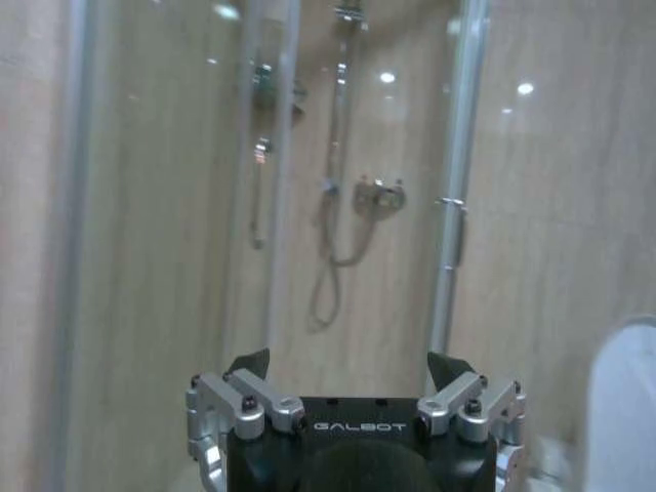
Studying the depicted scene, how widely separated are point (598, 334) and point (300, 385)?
3.845 feet

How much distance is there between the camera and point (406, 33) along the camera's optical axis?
1412 mm

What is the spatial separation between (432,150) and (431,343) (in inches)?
26.43

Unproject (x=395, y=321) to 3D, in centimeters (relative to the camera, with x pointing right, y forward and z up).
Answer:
(24.9, 140.3, -23.6)

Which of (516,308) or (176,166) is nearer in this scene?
(176,166)

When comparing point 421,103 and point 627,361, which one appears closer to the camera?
point 627,361

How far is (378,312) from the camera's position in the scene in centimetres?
141.6

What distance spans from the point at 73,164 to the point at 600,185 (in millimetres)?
1667

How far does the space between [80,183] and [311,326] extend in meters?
0.944

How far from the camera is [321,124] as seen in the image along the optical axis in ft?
4.830

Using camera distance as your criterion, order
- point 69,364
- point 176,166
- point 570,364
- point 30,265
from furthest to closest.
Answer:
point 570,364 → point 176,166 → point 69,364 → point 30,265

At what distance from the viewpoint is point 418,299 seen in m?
1.387

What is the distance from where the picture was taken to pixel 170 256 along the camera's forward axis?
87.8 cm

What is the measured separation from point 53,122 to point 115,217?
0.198m

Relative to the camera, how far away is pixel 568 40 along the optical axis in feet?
4.237

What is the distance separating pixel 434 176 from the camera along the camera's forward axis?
1371 mm

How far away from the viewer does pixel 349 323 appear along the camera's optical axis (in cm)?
143.6

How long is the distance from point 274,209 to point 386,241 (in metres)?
0.511

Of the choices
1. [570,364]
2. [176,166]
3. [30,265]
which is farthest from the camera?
[570,364]

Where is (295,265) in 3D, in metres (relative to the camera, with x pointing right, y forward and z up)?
(-0.176, 1.482, -0.066)

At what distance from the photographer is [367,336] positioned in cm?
142.2

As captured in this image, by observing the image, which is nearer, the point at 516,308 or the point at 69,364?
the point at 69,364

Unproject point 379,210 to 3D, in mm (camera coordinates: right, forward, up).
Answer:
(187, 1422, 112)
